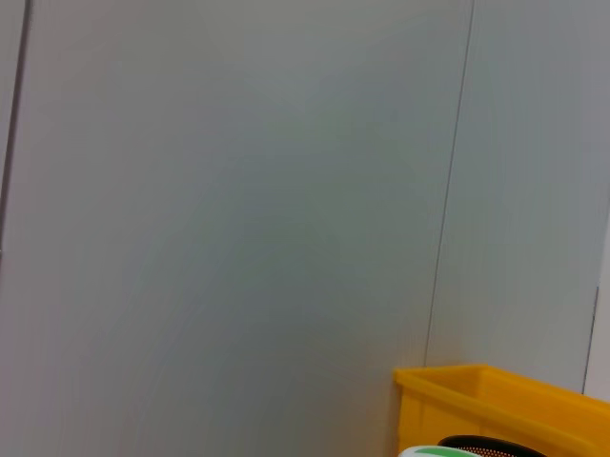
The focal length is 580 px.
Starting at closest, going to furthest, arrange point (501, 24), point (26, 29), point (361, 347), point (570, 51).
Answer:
point (26, 29), point (361, 347), point (501, 24), point (570, 51)

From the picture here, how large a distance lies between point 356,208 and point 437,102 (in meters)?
0.142

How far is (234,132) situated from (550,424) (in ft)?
1.349

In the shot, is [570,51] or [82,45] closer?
[82,45]

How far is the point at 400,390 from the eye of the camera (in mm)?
552

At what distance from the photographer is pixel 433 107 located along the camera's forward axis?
1.792 ft

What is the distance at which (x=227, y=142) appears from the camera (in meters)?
0.399

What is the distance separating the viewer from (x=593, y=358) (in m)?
0.847

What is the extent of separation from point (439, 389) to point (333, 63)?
11.38 inches

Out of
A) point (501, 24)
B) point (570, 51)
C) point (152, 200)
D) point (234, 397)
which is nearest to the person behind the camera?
point (152, 200)

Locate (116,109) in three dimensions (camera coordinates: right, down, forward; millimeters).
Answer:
(-107, -72, 345)

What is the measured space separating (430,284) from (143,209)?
0.315m

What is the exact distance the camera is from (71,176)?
1.092ft

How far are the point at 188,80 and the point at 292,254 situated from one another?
5.98 inches

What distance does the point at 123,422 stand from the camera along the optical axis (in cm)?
37.0

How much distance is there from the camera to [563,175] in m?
0.736

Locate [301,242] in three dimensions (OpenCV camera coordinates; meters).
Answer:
(0.003, 0.009, 0.453)

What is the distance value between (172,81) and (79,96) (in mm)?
60

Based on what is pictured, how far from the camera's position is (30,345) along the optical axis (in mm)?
328

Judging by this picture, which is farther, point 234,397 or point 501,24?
point 501,24

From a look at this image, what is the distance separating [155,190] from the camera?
14.46 inches

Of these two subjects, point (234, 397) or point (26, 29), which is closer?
point (26, 29)

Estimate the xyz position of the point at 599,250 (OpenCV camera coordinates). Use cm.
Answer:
(42.9, 2.9, 83.6)
